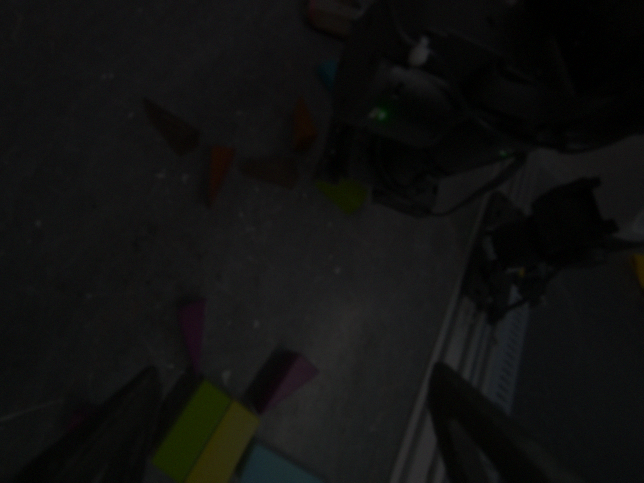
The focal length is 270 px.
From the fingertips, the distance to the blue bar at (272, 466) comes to 19.9 centimetres.
